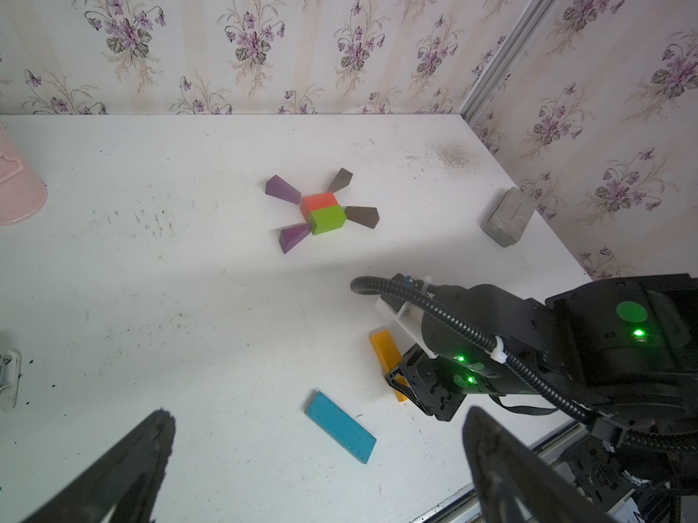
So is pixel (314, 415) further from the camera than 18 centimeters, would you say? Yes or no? yes
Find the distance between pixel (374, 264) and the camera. 52.3 centimeters
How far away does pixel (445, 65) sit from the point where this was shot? 79.8 centimeters
